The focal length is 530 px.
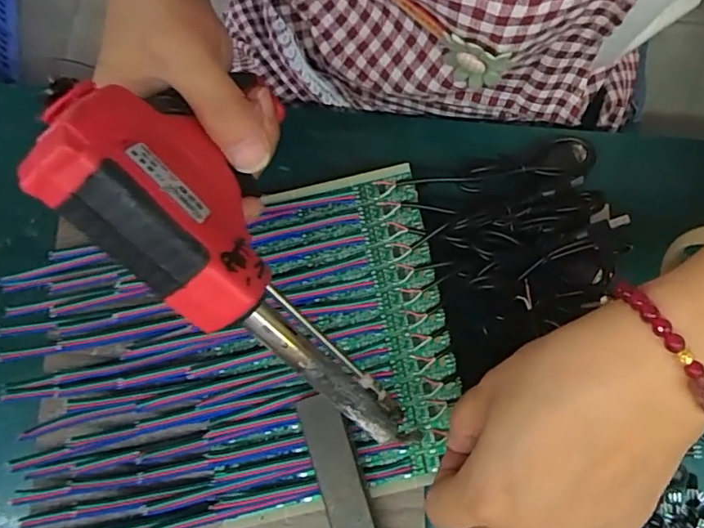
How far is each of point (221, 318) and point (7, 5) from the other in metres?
1.424

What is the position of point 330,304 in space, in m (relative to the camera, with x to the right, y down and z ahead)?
(-0.010, 0.022, 0.286)

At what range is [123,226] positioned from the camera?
0.611 feet

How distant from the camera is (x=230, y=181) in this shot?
0.754 feet

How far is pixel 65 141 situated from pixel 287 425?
0.164 meters

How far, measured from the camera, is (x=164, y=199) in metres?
0.191

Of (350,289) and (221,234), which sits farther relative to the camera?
(350,289)

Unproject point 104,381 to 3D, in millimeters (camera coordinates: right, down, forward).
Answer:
(-118, 58, 282)

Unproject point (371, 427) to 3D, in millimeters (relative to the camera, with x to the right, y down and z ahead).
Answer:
(10, 71, 230)

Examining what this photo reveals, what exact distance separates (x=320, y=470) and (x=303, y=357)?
67mm

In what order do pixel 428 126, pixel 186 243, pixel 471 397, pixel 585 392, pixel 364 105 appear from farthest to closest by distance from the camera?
pixel 364 105
pixel 428 126
pixel 471 397
pixel 186 243
pixel 585 392

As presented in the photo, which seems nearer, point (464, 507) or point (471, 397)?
point (464, 507)

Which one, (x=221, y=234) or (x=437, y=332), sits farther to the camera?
(x=437, y=332)

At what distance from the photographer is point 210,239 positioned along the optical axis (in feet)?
0.646

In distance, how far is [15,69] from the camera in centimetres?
129.9

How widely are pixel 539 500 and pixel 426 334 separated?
4.34 inches

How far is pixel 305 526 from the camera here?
26.7 centimetres

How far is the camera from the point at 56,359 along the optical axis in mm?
308

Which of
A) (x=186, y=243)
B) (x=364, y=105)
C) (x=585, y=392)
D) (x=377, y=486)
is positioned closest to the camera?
(x=585, y=392)

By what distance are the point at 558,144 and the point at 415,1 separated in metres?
0.118

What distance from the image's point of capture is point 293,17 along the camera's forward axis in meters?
0.332

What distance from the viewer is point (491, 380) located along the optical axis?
21.1 centimetres

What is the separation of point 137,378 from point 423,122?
219 millimetres
